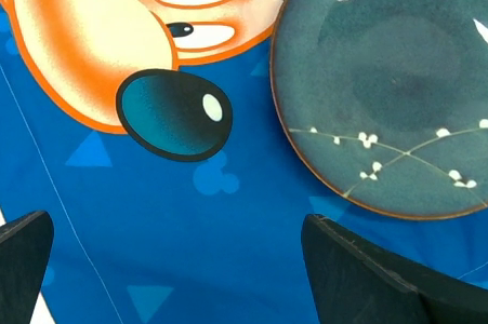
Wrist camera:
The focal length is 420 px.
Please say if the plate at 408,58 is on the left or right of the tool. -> right
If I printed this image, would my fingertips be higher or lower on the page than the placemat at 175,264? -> higher
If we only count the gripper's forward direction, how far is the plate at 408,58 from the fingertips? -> 18.2cm
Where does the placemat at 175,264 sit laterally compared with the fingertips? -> left 0.7cm
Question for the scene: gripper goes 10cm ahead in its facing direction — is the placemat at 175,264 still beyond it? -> no
